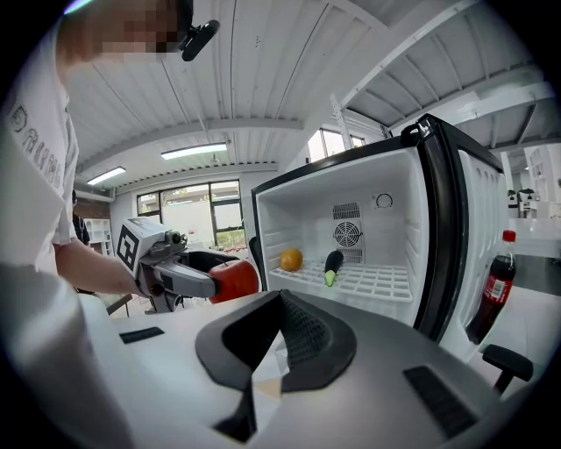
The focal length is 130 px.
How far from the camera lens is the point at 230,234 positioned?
350.1 cm

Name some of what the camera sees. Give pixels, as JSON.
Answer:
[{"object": "cola bottle", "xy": [498, 287]}]

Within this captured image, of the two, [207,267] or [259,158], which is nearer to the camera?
[207,267]

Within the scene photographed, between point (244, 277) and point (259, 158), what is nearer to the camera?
point (244, 277)

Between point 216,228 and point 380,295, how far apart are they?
3.805 m

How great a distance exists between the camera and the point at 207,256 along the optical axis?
8.34 inches

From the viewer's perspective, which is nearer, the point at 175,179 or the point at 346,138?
the point at 346,138

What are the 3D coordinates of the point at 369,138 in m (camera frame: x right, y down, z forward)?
(3.669, -3.659, 4.348)

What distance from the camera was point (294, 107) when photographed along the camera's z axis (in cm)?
167.9

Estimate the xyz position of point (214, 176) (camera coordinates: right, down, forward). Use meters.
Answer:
(-1.911, -1.380, 3.389)

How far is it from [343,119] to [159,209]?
4.623 metres

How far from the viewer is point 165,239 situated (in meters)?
0.174

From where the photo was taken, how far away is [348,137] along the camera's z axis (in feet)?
2.251

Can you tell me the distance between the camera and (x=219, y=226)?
3.461m

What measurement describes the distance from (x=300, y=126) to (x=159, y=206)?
420.1cm

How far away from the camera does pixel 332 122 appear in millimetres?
3253

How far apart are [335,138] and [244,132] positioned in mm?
3426

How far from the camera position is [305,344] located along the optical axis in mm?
70
